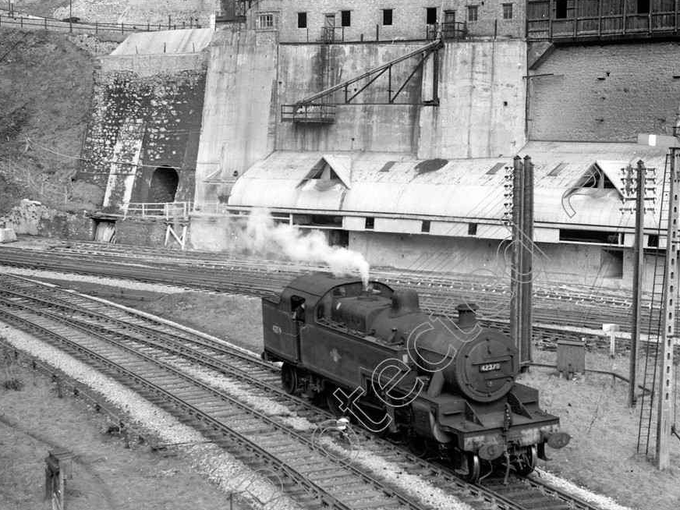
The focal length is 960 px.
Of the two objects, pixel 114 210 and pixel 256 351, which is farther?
pixel 114 210

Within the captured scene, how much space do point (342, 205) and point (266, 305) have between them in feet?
73.4

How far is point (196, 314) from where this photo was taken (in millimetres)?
33392

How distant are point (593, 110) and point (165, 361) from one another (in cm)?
2699

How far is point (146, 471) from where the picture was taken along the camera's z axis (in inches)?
702

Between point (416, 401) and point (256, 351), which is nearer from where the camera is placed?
point (416, 401)

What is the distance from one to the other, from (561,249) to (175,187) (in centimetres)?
2543

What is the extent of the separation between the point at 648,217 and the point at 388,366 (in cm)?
2262

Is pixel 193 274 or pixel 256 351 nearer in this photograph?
pixel 256 351

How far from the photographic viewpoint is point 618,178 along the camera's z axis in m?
39.6

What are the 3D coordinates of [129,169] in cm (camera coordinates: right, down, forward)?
(-1201, -489, 5586)

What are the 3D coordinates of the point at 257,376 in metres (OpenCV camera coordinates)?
(-2.09, 3.09, 24.68)

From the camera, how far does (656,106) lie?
43.0 metres

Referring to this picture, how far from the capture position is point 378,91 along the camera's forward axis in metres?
49.4

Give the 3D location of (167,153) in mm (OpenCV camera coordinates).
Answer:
(-9832, -5806, 55532)

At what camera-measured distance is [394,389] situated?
59.1 ft

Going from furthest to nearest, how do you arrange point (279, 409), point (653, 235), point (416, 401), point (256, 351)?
point (653, 235) → point (256, 351) → point (279, 409) → point (416, 401)

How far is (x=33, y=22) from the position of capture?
6765cm

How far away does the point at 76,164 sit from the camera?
56690mm

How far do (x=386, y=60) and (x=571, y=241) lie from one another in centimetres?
1512

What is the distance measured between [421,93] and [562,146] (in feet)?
25.0

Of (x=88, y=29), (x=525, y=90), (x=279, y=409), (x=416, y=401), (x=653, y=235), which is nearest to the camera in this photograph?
(x=416, y=401)

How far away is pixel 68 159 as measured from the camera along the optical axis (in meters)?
56.7
